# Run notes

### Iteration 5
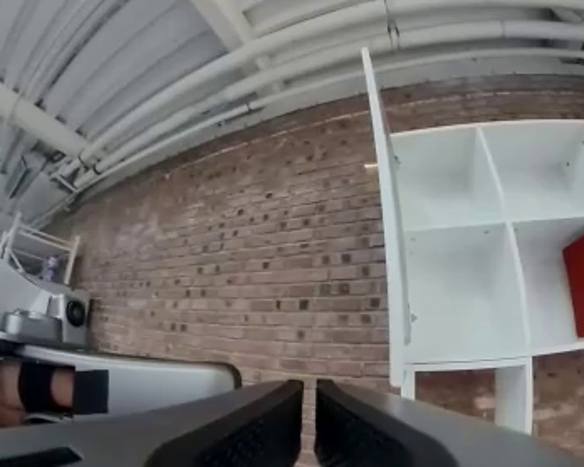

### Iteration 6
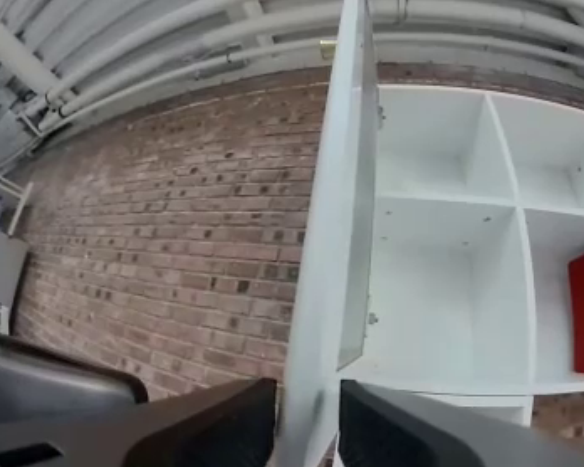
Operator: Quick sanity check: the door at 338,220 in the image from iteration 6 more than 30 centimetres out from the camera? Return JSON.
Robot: {"value": false}
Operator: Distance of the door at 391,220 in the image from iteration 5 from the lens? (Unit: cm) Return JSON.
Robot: {"value_cm": 32}
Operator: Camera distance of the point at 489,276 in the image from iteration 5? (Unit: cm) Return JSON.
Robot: {"value_cm": 64}
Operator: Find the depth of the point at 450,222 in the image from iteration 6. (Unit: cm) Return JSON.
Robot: {"value_cm": 46}
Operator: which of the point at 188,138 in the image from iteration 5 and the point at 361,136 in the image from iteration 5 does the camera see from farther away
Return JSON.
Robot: {"value": "point at 188,138 in the image from iteration 5"}
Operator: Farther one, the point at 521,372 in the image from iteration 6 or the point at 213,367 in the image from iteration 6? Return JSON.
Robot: {"value": "point at 213,367 in the image from iteration 6"}
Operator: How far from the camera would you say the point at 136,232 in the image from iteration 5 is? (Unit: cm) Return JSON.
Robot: {"value_cm": 172}
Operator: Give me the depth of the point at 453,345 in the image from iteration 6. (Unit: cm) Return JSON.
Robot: {"value_cm": 50}
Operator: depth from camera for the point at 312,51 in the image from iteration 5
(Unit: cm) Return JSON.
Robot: {"value_cm": 124}
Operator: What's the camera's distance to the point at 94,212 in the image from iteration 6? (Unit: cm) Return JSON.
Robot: {"value_cm": 124}
